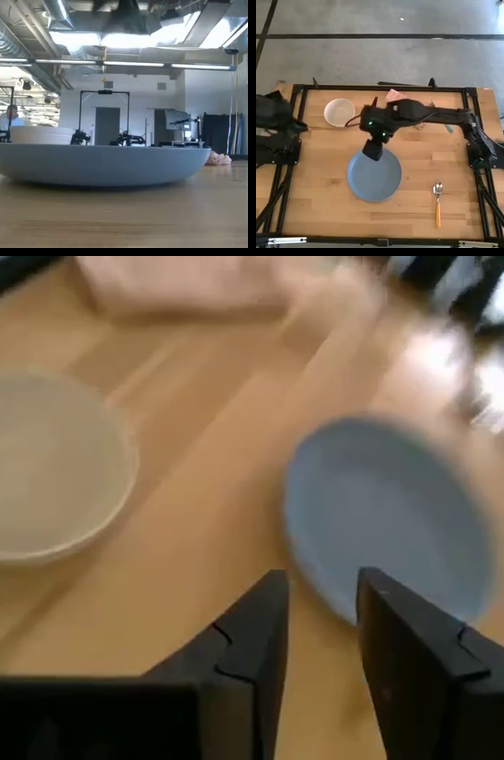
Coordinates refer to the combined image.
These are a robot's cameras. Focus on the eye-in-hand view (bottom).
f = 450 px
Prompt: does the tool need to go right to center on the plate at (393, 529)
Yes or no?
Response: Yes

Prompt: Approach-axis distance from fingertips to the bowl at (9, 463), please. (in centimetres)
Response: 26.7

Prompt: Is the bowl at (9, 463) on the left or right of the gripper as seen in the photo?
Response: left

